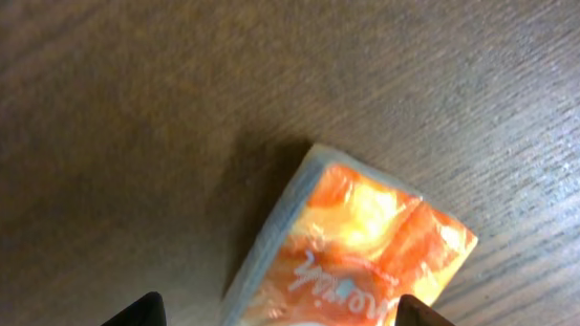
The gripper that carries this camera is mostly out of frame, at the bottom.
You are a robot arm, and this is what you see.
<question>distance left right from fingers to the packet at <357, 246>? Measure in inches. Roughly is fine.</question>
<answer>1 to the right</answer>
